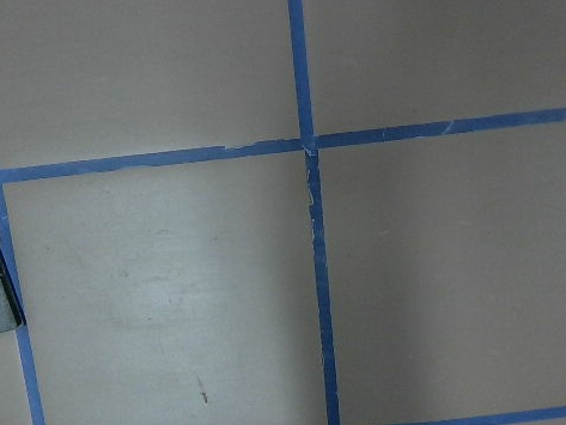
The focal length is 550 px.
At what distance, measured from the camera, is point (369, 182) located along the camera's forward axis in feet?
1.397

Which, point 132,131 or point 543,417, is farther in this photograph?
point 543,417

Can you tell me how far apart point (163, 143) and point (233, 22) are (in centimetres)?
10.1

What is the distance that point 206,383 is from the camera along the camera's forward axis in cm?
44.0

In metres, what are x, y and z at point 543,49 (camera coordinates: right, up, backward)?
(0.188, 0.117, -0.420)

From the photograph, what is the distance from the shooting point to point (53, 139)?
0.408 metres

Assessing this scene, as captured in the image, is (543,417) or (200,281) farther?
(543,417)

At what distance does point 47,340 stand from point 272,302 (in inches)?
7.17

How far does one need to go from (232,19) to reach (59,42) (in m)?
0.127

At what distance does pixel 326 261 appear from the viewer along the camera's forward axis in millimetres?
432

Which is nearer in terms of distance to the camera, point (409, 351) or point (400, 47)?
point (400, 47)

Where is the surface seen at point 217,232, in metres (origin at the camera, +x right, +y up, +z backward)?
(-0.051, -0.016, -0.424)

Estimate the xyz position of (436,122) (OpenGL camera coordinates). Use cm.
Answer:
(11.3, 6.6, -42.3)

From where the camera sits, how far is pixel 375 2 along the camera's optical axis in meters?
0.409

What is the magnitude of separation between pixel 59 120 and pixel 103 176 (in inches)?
2.04

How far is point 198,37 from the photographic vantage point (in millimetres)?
405

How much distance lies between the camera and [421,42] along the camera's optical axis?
414 millimetres

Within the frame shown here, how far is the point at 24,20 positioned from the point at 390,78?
26.8cm

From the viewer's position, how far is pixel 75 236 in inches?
16.47

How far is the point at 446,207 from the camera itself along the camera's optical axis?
432mm

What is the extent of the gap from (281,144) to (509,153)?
0.170 metres
